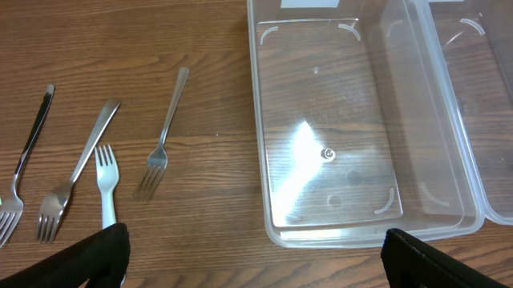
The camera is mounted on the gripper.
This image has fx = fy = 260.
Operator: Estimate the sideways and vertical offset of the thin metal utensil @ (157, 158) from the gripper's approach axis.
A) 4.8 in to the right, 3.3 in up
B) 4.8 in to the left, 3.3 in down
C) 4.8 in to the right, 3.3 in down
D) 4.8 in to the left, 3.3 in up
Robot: B
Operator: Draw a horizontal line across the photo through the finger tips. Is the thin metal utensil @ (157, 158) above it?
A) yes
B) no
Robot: A
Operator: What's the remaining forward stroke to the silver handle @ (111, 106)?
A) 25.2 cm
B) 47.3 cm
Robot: A
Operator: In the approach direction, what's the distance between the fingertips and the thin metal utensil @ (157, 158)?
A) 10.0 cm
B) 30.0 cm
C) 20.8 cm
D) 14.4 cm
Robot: C
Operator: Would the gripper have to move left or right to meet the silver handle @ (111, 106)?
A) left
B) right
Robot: A
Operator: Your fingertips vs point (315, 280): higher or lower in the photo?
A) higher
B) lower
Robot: A
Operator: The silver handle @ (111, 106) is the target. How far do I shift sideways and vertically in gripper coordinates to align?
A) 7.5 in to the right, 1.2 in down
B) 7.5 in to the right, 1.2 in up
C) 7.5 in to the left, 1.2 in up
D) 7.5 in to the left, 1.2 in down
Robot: D
